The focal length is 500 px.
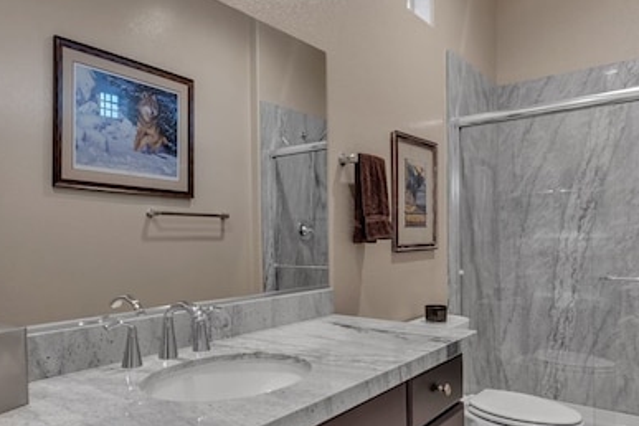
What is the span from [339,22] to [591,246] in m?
2.03

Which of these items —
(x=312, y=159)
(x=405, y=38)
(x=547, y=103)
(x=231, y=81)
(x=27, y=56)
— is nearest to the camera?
(x=27, y=56)

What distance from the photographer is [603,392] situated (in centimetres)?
284

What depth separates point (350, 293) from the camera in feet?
6.85

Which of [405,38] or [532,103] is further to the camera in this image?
[532,103]

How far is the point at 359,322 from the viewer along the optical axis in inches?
68.0

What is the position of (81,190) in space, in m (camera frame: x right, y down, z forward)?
(-0.56, -0.05, 1.16)

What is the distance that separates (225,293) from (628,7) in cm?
307

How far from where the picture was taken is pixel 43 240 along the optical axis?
1.08 meters

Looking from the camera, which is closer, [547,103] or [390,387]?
[390,387]

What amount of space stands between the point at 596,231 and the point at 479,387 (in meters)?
1.15

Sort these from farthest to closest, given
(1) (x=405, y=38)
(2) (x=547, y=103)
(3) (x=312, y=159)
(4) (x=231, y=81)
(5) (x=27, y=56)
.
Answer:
1. (2) (x=547, y=103)
2. (1) (x=405, y=38)
3. (3) (x=312, y=159)
4. (4) (x=231, y=81)
5. (5) (x=27, y=56)

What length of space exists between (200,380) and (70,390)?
338 millimetres

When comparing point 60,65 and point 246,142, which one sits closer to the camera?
point 60,65

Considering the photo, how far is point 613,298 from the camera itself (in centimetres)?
294

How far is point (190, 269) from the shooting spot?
142 centimetres

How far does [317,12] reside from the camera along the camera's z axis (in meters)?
1.98

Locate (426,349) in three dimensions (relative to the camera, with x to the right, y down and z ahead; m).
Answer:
(0.28, 0.37, 1.34)

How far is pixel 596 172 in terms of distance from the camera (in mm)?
3061

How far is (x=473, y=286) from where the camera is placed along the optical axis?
309 cm

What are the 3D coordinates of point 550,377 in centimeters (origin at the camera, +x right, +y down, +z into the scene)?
(136, 97, 299)

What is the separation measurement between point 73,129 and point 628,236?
9.74ft

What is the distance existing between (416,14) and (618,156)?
142 cm
